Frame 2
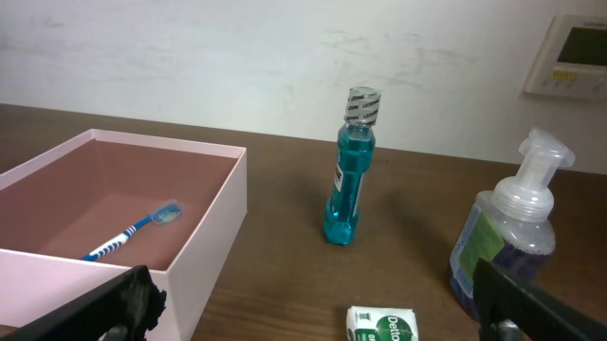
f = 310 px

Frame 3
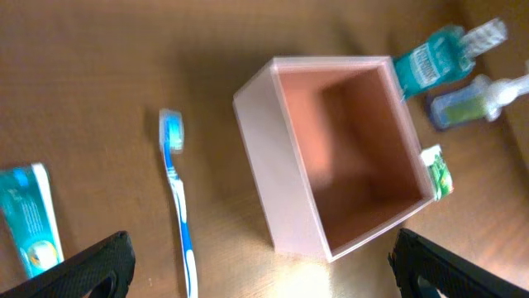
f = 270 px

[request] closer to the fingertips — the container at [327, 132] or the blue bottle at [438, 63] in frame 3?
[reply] container
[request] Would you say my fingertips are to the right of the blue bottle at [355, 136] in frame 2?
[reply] no
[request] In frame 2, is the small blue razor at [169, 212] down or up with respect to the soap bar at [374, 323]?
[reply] up
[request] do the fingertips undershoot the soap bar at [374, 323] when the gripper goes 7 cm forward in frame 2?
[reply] yes
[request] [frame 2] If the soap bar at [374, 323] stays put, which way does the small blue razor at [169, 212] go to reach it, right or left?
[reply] right
